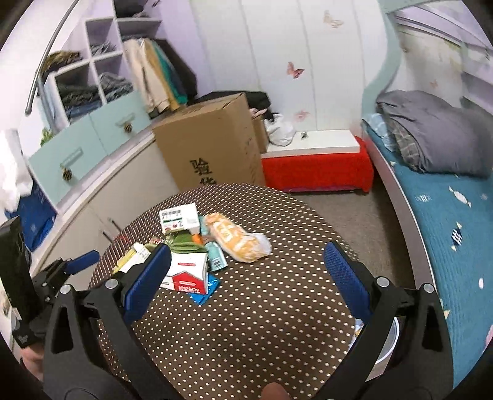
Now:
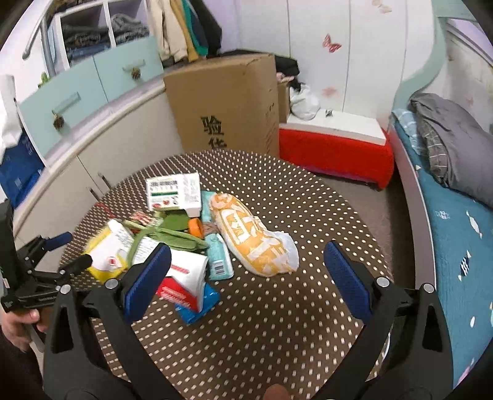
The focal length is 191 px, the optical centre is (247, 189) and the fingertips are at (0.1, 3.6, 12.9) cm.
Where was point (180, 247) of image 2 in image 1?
[187, 250]
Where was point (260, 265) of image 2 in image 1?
[242, 253]
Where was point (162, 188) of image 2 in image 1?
[170, 216]
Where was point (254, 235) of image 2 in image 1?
[236, 235]
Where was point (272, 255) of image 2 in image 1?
[249, 246]
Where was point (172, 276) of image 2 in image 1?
[184, 270]
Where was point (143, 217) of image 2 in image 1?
[158, 240]
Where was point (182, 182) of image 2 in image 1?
[184, 210]
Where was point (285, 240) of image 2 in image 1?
[259, 237]
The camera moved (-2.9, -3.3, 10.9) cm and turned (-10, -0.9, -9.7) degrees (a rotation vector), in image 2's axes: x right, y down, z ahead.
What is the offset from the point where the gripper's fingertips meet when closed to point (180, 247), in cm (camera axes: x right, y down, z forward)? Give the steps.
Same point in image 1: (187, 250)
Lens distortion: small
Corrected for the turn = (187, 250) rotated by (10, 0.9, 9.7) degrees = (186, 205)
Disparity in y = 205 - 247 = -42 px
Pixels from centre = 205 - 189 = 16 px
Depth = (focal length * move down - pixels from centre * move ahead) / disparity = (191 * (-3.3) - 16 * 10.9) / (-42) = (-630.3 - 174.4) / (-42) = -804.7 / (-42) = 19.2 cm
Right of the camera: about -7.3 cm
Down from the camera: about 6.3 cm
From the fingertips = (right, down, depth) - fingertips = (-7.3, 6.3, 19.2) - (0.1, 3.6, 12.9) = (-7.4, 2.7, 6.3) cm
Would the fingertips close on that exact spot? no
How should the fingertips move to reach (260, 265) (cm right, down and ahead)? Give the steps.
Same point in image 1: (242, 253)
Lens distortion: small
Corrected for the turn = (242, 253) rotated by (10, 0.9, 9.7) degrees = (238, 216)
Disparity in y = 216 - 265 = -49 px
Pixels from centre = 216 - 189 = 27 px
Depth = (focal length * move down - pixels from centre * move ahead) / disparity = (191 * (-3.3) - 27 * 10.9) / (-49) = (-630.3 - 294.3) / (-49) = -924.6 / (-49) = 18.9 cm
Right of the camera: about 1.4 cm
Down from the camera: about 7.9 cm
From the fingertips = (right, down, depth) - fingertips = (1.4, 7.9, 18.9) - (0.1, 3.6, 12.9) = (1.3, 4.3, 6.0) cm
Would the fingertips close on that exact spot? no
